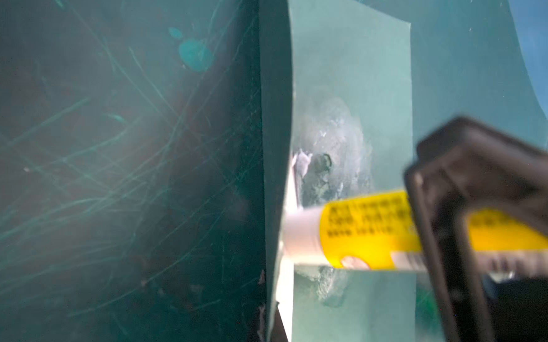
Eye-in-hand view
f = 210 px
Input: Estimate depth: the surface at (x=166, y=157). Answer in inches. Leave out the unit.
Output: 3.0
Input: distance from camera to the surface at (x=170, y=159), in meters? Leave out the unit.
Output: 0.075
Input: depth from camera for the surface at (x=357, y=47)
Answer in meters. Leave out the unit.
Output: 0.125
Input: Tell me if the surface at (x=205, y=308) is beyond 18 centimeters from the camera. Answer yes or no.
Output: no
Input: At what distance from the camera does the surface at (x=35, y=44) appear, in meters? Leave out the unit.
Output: 0.060
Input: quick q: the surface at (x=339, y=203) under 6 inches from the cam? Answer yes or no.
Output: yes
